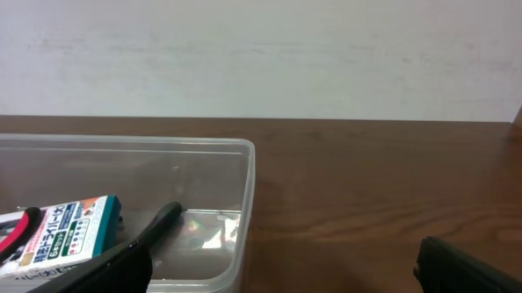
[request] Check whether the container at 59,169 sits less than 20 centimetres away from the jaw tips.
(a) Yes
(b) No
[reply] b
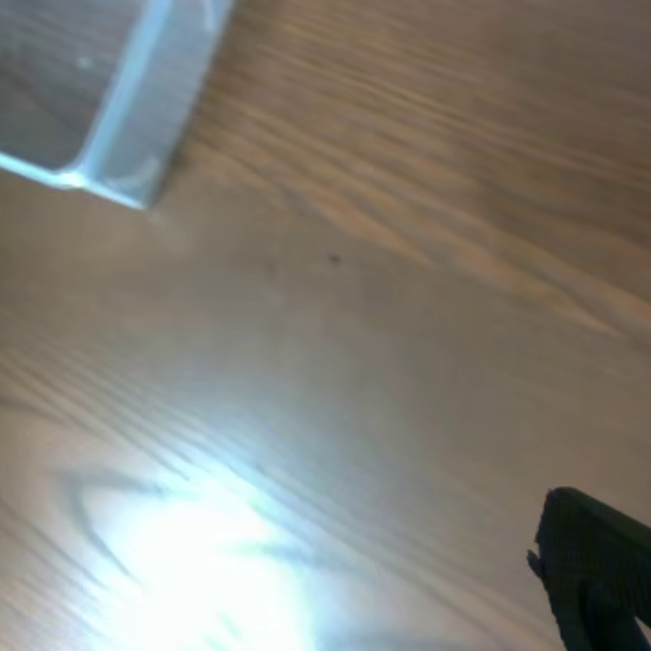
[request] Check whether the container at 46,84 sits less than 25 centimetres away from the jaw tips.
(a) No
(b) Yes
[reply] a
